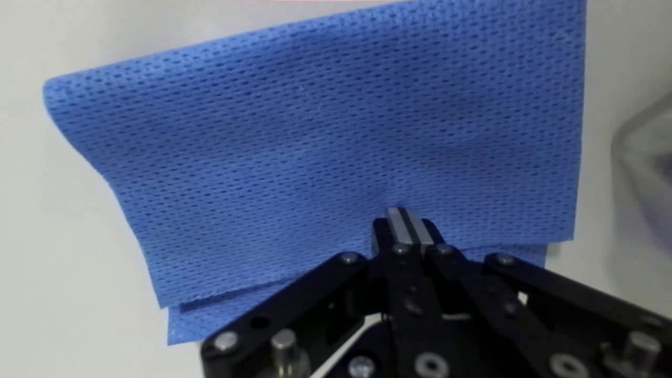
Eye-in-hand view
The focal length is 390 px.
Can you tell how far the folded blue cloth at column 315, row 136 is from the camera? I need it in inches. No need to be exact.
6 in
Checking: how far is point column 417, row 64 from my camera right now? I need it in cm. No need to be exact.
14 cm
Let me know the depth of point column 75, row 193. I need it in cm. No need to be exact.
17 cm
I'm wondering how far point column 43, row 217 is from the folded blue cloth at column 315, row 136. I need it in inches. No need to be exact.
5 in
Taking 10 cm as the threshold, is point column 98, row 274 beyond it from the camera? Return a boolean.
true
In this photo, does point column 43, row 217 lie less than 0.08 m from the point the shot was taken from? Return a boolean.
false
